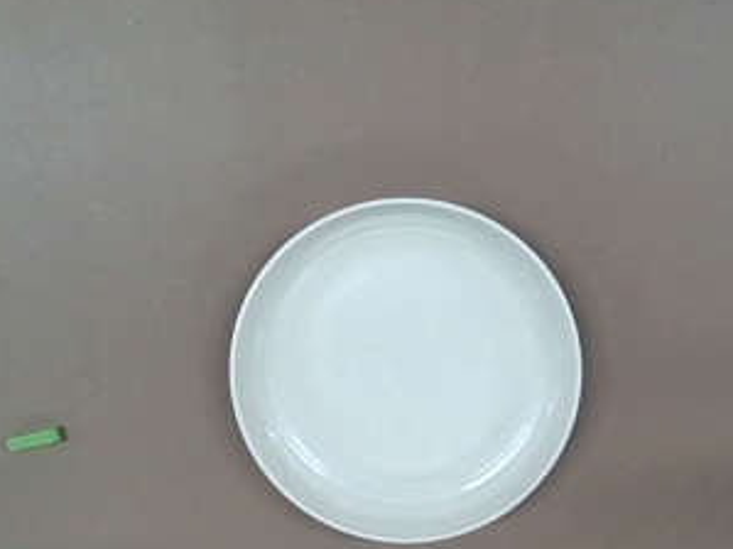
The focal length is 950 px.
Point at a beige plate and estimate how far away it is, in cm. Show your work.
Pixel: (405, 371)
Endpoints: (229, 371), (582, 371)
Apparent size = 582 - 229 = 353 px
Actual size ~ 19.9 cm
Distance from the camera = focal length * actual size / apparent size = 950 * 19.9 / 353 = 53.6 cm
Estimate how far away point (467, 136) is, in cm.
53.2
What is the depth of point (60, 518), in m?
0.578
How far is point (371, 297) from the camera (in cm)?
54.6
